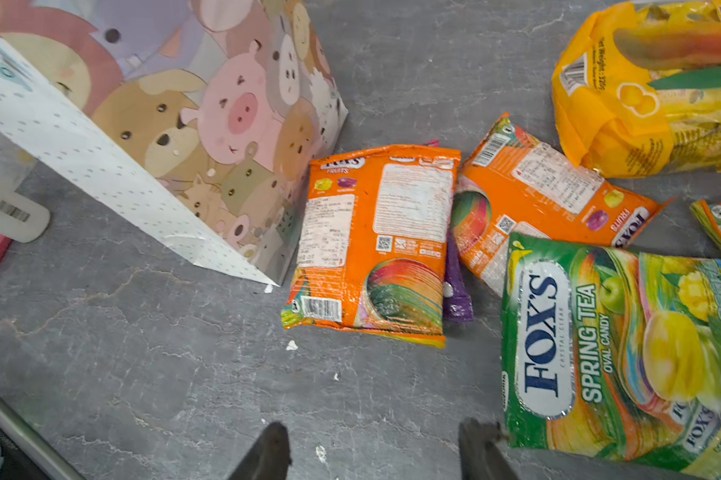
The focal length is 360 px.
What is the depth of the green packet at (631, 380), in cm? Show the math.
Real size ≈ 12.6 cm
Edges: (621, 460), (648, 254)
Size in the image = sqrt((648 - 621)^2 + (460 - 254)^2) = 208 px
Depth = focal length * real size / size in the image = 360 * 12.6 / 208 = 21.8 cm
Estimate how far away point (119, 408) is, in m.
0.336
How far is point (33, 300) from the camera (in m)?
0.420
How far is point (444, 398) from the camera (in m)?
0.274
